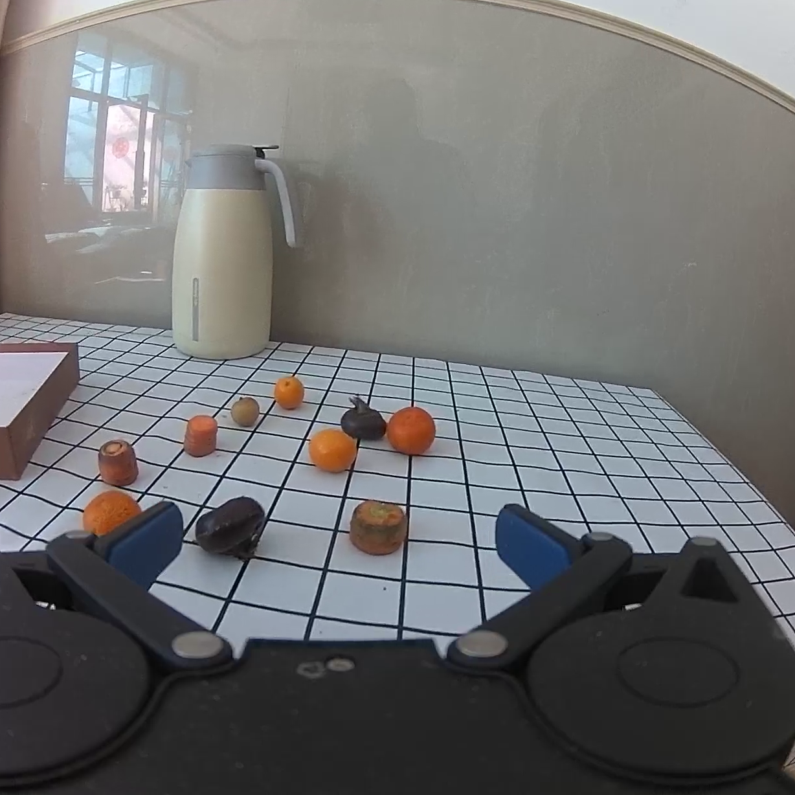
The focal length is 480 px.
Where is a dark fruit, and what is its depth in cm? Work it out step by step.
Position in the image: (362, 422)
Edges: (347, 411), (381, 437)
Span in the image = sqrt((381 - 347)^2 + (437 - 411)^2) = 43 px
Actual span ≈ 4.0 cm
Distance from the camera = focal length * actual span / span in the image = 480 * 4.0 / 43 = 44.7 cm
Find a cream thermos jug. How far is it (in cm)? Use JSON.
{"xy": [222, 246], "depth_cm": 55.7}
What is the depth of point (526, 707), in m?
0.045
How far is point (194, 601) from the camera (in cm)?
24.2
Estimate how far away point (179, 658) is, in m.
0.053
